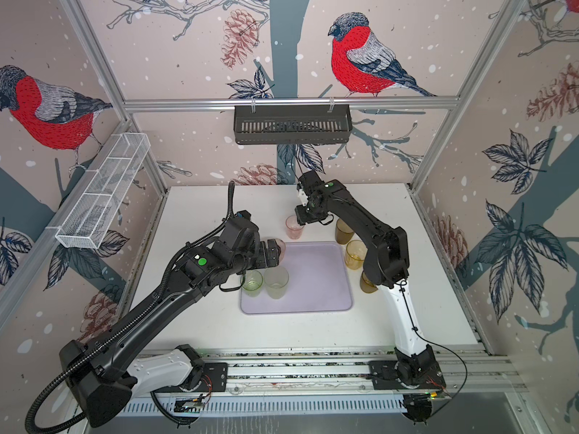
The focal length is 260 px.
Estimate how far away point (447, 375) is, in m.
0.76
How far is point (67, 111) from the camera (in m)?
0.73
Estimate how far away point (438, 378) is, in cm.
73.7
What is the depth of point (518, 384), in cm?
74.2
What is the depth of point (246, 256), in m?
0.60
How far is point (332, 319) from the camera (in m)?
0.85
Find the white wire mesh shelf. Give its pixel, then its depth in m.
(85, 227), 0.704 m
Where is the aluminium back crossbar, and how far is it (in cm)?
(447, 103), 92.6 cm
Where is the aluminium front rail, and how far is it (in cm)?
(480, 371), 76.7 cm
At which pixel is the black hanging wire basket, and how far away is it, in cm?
(266, 125), 107.5 cm
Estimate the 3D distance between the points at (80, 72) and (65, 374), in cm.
80.6
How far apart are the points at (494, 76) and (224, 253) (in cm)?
99.9
